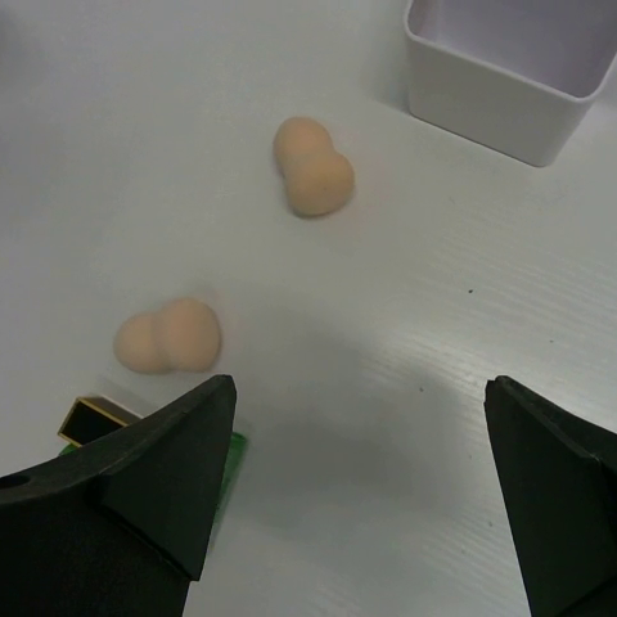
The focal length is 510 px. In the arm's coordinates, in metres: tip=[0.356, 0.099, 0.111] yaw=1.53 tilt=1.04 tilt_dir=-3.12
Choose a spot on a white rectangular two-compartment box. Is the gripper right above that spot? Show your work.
White rectangular two-compartment box: pixel (505, 73)
Spot straight below the gripper: (386, 396)
Offset right in the image ≈ 0.059 m
Offset up in the image ≈ 0.140 m
Image right, in the arm's axes = (cos(yaw), sin(yaw)) = (cos(1.53), sin(1.53)) = (0.041, 0.999)
Image up, in the arm's axes = (-sin(yaw), cos(yaw)) = (-0.999, 0.041)
Move = offset right × image right + offset up × image up = 0.059 × (0.041, 0.999) + 0.140 × (-0.999, 0.041) = (-0.137, 0.065) m
New position = tip + move = (0.356, 0.099) + (-0.137, 0.065) = (0.219, 0.164) m
Length of the move = √((-0.137)² + 0.065²) = 0.152 m
Lined up (within 0.02 m)? 0.152 ≥ 0.02, so no
